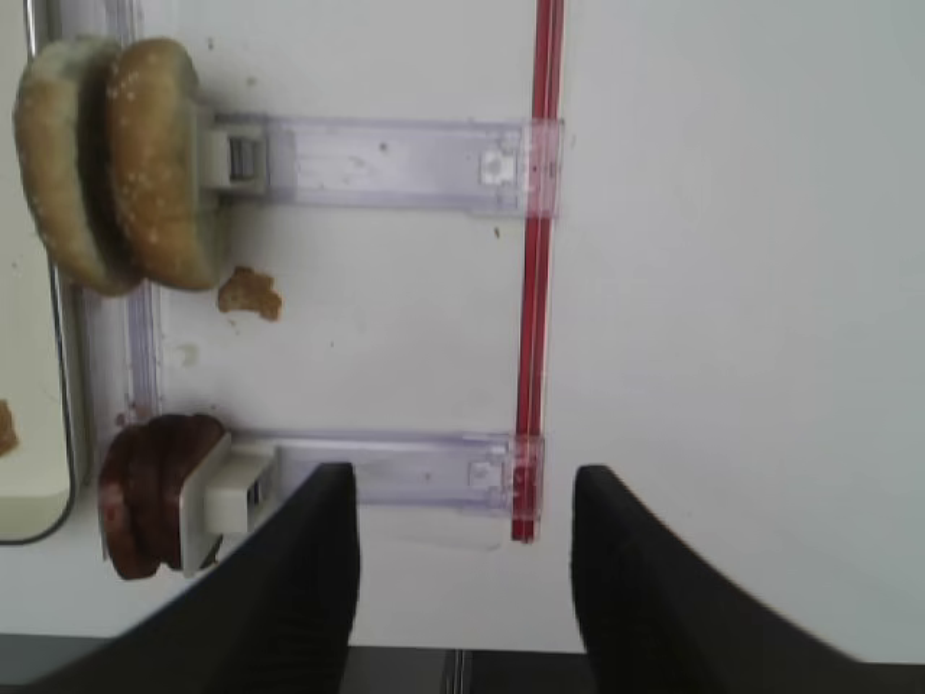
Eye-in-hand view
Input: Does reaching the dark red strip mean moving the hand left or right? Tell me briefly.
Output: Pretty sure it's right.
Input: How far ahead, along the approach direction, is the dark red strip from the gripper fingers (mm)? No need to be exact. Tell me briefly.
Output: Looks like 166 millimetres.
